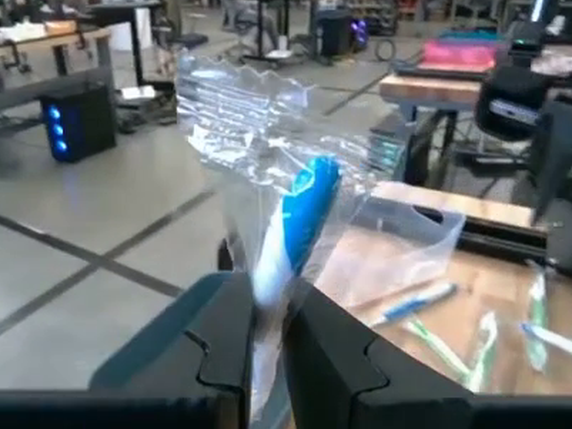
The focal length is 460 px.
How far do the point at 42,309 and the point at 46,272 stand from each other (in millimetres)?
291

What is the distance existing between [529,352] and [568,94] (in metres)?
0.281

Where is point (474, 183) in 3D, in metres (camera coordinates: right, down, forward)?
(0.946, -0.159, 2.498)

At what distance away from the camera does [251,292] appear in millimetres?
93

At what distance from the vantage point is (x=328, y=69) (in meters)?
5.522

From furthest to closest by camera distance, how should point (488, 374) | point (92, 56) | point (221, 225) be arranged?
point (92, 56) > point (221, 225) > point (488, 374)

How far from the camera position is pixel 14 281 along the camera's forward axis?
6.521 feet

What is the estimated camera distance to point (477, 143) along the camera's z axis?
2.735 metres

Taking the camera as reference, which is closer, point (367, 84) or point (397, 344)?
point (397, 344)

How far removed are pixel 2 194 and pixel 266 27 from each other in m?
4.019

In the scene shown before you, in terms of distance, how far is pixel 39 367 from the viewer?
1534 millimetres

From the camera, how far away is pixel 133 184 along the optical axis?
2.989 metres

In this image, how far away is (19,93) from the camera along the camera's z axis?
10.081 feet

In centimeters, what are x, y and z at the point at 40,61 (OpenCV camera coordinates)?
(-225.3, -140.9, 400.6)

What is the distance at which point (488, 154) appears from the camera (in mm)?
2587

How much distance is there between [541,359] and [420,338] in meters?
0.114

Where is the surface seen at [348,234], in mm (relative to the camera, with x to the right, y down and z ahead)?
(91, 30, 714)

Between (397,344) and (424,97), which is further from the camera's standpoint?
(424,97)

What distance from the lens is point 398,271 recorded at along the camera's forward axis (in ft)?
1.968

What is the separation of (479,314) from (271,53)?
18.608 ft

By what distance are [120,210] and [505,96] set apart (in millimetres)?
2541

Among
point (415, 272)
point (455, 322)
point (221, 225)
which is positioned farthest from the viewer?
point (221, 225)

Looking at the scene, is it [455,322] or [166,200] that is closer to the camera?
[455,322]
